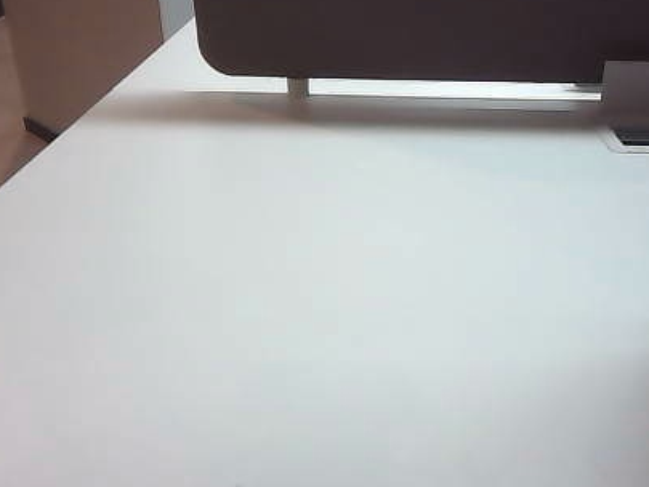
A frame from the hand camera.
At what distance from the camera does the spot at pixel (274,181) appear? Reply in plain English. About 604 millimetres.
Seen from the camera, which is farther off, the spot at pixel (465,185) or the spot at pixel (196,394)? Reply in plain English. I'd go with the spot at pixel (465,185).
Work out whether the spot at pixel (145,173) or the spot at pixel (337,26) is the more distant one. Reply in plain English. The spot at pixel (337,26) is farther.
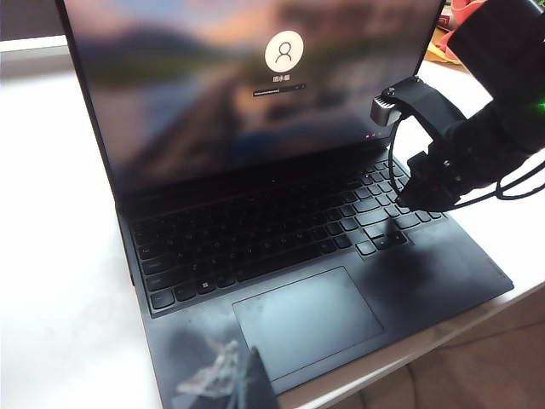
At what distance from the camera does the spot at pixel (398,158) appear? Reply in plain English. About 568 millimetres.
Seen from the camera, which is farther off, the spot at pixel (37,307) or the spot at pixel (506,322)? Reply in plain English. I'd go with the spot at pixel (506,322).
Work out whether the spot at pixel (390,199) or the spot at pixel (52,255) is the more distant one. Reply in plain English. The spot at pixel (390,199) is farther.
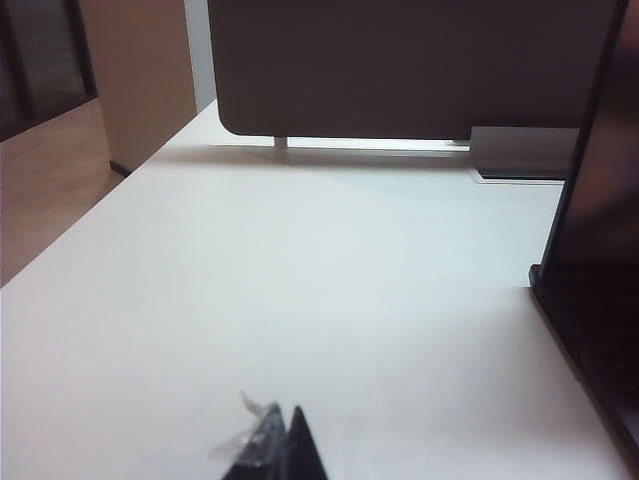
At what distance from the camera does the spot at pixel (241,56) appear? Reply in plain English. About 700 millimetres.
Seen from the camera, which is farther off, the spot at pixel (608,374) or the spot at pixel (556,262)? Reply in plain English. I'd go with the spot at pixel (556,262).
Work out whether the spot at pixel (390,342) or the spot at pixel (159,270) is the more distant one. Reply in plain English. The spot at pixel (159,270) is farther.
